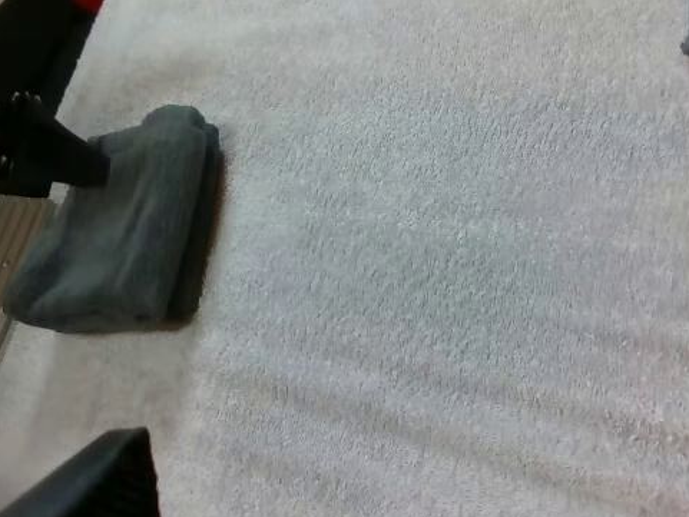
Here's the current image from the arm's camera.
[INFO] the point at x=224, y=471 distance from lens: 528 millimeters.
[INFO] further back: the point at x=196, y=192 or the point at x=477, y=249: The point at x=196, y=192.
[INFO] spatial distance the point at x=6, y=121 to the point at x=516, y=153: 310 millimeters.
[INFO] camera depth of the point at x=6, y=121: 549 millimeters.
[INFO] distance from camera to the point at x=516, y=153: 488 millimeters.
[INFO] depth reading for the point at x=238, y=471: 521 millimeters.
